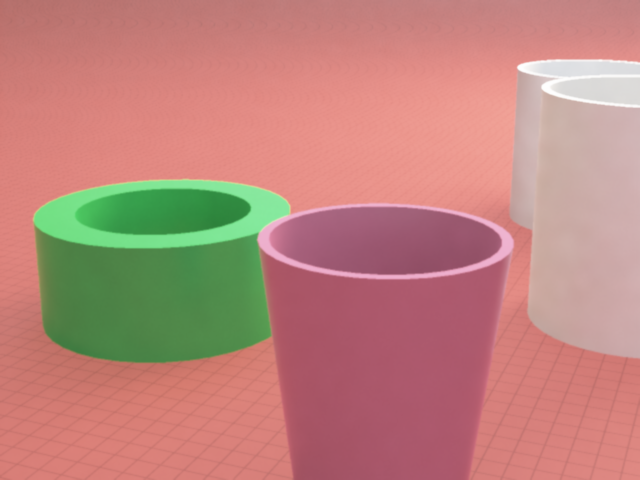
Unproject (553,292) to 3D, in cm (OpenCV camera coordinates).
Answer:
(9.8, 2.2, 42.1)

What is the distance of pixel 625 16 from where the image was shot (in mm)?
1953

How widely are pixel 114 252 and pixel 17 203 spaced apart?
0.270 m

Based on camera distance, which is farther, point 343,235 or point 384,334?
point 343,235

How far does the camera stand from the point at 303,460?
277 mm

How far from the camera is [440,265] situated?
30.2 centimetres

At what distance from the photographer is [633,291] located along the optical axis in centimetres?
39.8

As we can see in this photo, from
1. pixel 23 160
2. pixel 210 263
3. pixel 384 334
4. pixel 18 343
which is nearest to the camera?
pixel 384 334

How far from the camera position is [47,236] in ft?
1.331

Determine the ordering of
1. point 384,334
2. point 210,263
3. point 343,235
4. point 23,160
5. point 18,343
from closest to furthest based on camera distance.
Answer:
point 384,334 → point 343,235 → point 210,263 → point 18,343 → point 23,160

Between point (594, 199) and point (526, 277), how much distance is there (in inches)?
4.28

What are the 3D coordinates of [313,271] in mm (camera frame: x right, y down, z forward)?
(-2, 8, 247)

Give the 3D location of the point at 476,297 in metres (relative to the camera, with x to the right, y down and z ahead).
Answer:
(0.039, 0.014, 0.253)

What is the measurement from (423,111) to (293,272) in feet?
2.348

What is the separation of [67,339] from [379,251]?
0.540 ft

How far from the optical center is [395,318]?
246 mm

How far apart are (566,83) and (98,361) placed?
0.768 ft

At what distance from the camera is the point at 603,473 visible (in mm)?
320

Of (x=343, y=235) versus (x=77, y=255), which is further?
(x=77, y=255)

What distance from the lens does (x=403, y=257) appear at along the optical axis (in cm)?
30.7

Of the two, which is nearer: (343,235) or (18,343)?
(343,235)

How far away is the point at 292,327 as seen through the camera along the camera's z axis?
260mm

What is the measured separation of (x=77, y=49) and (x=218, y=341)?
1117mm
